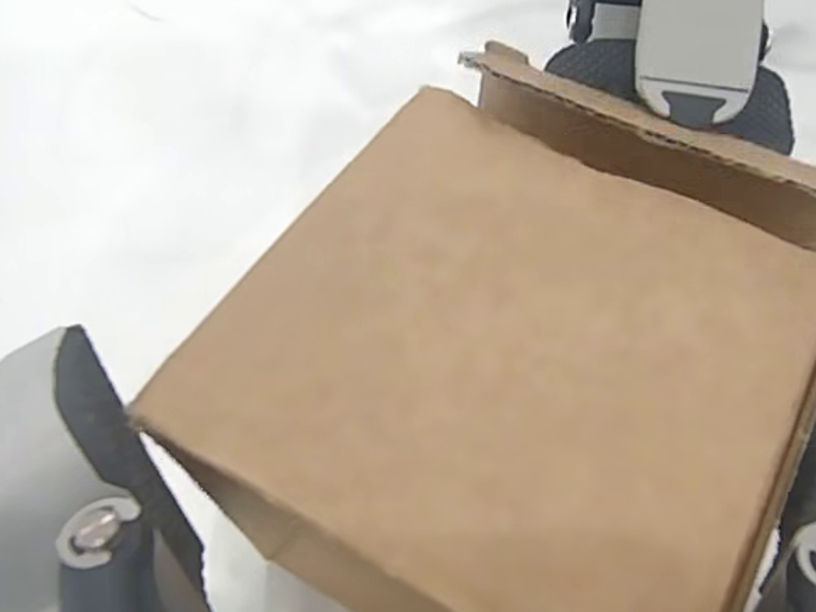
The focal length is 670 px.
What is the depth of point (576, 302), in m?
0.106
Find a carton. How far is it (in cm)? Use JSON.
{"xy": [520, 354], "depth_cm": 10.1}
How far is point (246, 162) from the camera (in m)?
0.226
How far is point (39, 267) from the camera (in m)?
0.201
